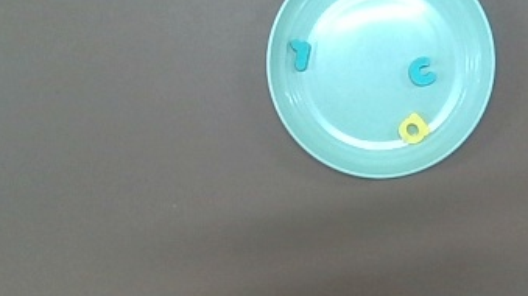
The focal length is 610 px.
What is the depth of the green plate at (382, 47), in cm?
52.9
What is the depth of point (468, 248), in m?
0.576
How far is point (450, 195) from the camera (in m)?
0.567
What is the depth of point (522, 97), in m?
0.552
